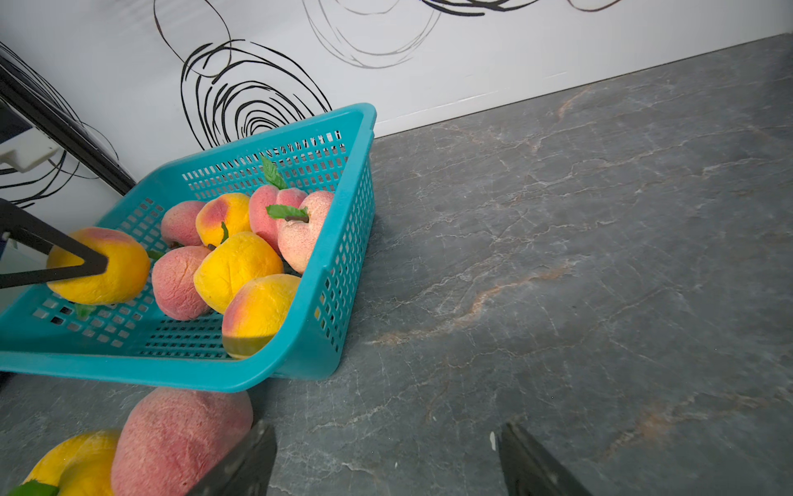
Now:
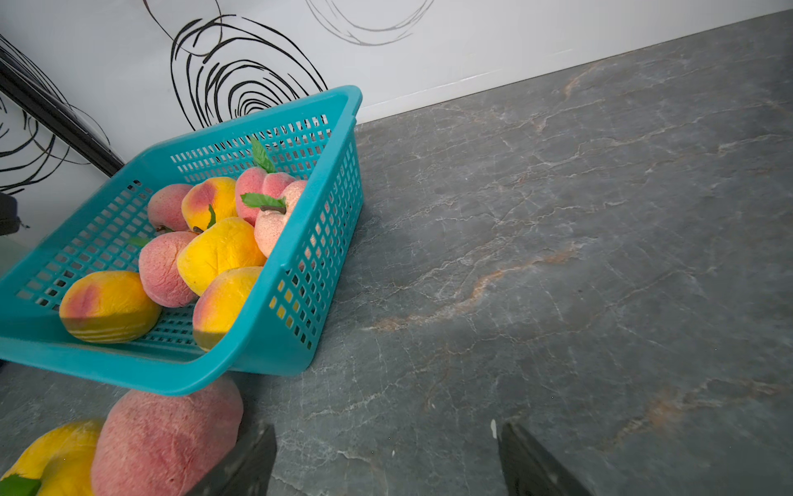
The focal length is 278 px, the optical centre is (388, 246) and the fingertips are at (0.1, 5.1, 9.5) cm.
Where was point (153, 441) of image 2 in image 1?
[169, 445]
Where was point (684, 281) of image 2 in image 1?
[672, 298]
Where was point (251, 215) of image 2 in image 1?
[264, 229]
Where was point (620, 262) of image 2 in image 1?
[612, 279]
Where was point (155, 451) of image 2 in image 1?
[170, 454]
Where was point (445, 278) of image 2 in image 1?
[445, 293]
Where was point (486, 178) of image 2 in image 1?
[484, 196]
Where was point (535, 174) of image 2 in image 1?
[530, 193]
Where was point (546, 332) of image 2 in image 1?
[542, 346]
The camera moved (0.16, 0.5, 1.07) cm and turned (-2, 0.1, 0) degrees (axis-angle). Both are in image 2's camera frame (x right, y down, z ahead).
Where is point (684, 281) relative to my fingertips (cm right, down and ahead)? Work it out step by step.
Same point in image 1: (672, 298)
Lens distortion: small
With the camera's turn undone = (672, 298) rotated by (2, -0.1, 0) degrees = (669, 288)
Disparity in x = 669 - 684 = -15 px
Pixels from centre = 669 - 388 = 281 px
Depth = (focal length × move right - pixels from centre × move ahead) / disparity = (278 × 0.16 - 281 × 1.07) / (-15) = (44.48 - 300.67) / (-15) = -256.19 / (-15) = 17.1 cm
Right of the camera ≈ 18.3 cm
Down from the camera ≈ 2.0 cm
Offset = (right, down, depth) - fingertips = (18.3, 2.0, 17.1) - (0.1, 5.1, 9.5) = (18.2, -3.1, 7.6) cm
Between the fingers? no
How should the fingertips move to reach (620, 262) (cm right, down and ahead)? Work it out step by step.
Same point in image 1: (612, 279)
Lens distortion: small
With the camera's turn undone = (612, 279) rotated by (2, -0.1, 0) degrees = (610, 269)
Disparity in x = 610 - 620 = -10 px
Pixels from centre = 610 - 388 = 222 px
Depth = (focal length × move right - pixels from centre × move ahead) / disparity = (278 × 0.16 - 222 × 1.07) / (-10) = (44.48 - 237.54) / (-10) = -193.06 / (-10) = 19.3 cm
Right of the camera ≈ 16.2 cm
Down from the camera ≈ 1.0 cm
Offset = (right, down, depth) - fingertips = (16.2, 1.0, 19.3) - (0.1, 5.1, 9.5) = (16.1, -4.1, 9.8) cm
Between the fingers? no
